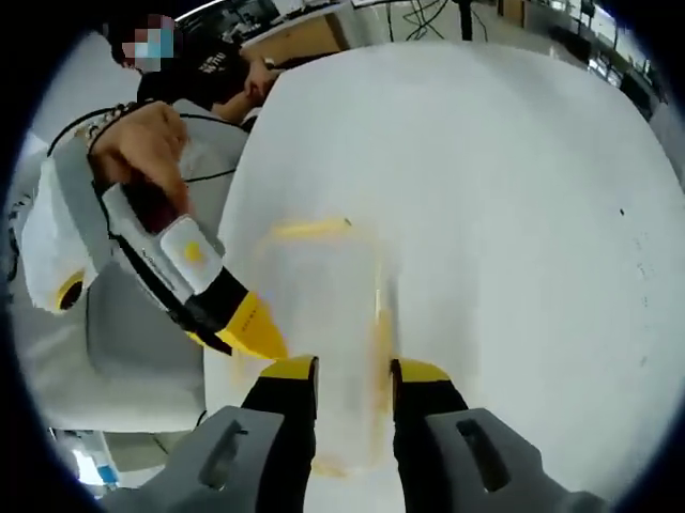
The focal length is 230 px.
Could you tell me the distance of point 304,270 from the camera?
22.9cm

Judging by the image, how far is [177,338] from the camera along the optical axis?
223 mm

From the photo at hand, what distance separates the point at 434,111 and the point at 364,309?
271 mm

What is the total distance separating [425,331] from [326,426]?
13.2 cm

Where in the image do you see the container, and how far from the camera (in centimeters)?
(321,299), 21.5 centimeters

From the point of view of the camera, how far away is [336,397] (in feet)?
0.598

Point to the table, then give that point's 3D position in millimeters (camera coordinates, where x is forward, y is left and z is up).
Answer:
(481,160), at (207, -148, 113)

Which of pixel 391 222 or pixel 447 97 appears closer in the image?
pixel 391 222

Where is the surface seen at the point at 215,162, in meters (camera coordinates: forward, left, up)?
(0.312, 0.230, 0.167)

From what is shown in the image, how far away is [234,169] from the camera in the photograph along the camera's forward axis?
34.0 cm

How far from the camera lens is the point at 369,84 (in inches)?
11.75

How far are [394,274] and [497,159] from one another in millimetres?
182

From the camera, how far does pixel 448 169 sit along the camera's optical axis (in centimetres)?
21.5

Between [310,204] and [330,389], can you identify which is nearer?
[330,389]

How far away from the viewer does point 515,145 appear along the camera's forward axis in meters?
0.198

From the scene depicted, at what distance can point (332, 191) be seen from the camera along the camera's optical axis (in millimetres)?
247

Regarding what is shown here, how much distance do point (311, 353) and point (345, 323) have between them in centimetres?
4.5

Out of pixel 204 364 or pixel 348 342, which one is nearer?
pixel 348 342

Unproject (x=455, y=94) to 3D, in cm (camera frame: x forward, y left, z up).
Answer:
(24.5, -15.8, 25.0)
